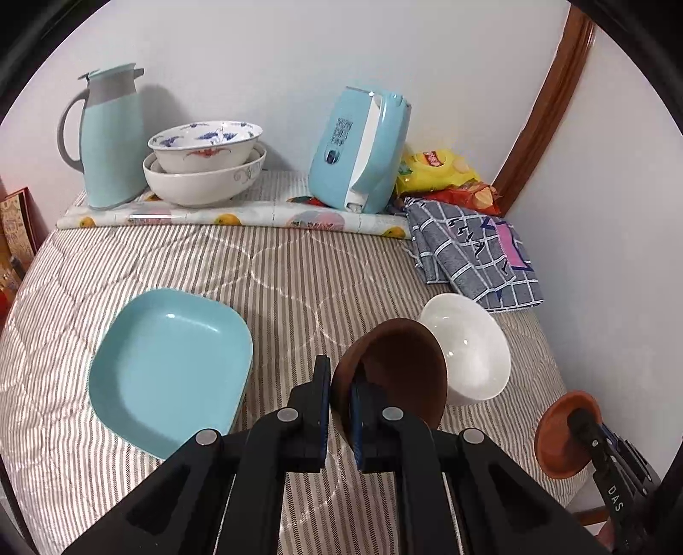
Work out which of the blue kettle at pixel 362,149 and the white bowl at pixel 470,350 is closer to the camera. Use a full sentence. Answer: Of the two, the blue kettle at pixel 362,149 and the white bowl at pixel 470,350, the one nearest the camera is the white bowl.
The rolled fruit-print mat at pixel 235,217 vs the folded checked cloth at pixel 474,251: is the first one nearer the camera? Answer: Yes
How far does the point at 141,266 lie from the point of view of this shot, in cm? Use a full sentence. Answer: The distance between the lens and the point at 141,266 is 25.9 centimetres.
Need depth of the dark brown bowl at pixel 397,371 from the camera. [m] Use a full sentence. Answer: The dark brown bowl at pixel 397,371 sits 0.133 metres from the camera.
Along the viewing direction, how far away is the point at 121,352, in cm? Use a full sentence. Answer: The estimated depth of the point at 121,352 from the camera is 17.8 centimetres.
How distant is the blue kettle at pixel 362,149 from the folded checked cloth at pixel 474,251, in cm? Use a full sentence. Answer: The distance of the folded checked cloth at pixel 474,251 from the blue kettle at pixel 362,149 is about 23.5 centimetres.
